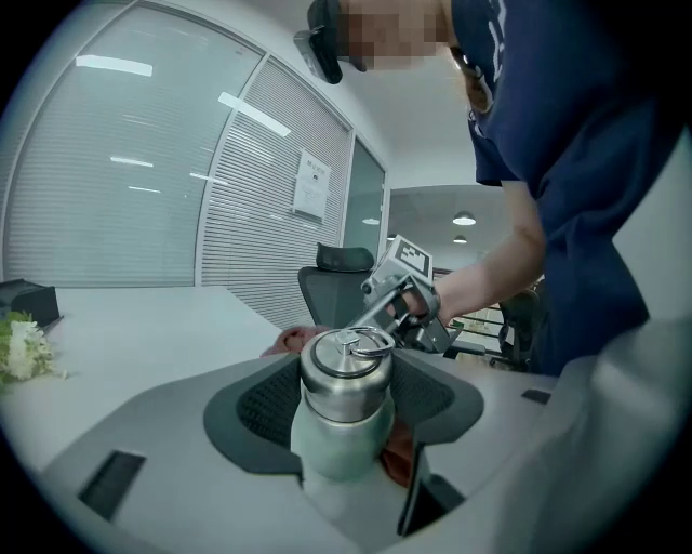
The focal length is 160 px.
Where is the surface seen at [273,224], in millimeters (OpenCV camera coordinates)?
(-452, -320, 957)

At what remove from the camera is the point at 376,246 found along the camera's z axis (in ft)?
7.34

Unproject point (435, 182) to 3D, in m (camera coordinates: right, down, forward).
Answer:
(1.301, -1.337, 1.986)

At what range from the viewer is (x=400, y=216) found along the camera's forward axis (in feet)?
11.28

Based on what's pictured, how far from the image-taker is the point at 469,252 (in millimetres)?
2774

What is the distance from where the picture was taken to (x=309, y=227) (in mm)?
1199

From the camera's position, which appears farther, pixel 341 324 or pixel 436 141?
pixel 436 141

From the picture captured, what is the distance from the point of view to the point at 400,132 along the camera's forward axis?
7.092 ft

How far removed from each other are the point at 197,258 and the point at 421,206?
373.8 cm

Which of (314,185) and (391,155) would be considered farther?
(391,155)

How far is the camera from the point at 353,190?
160.0 cm

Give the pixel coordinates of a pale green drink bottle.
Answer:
(340, 417)

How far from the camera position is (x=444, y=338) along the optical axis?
0.609ft

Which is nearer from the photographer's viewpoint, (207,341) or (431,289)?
(431,289)

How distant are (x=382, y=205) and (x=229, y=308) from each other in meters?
2.28

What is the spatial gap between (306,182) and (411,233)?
9.638ft

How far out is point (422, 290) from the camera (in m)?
0.18

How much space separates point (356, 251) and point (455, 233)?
3.05m
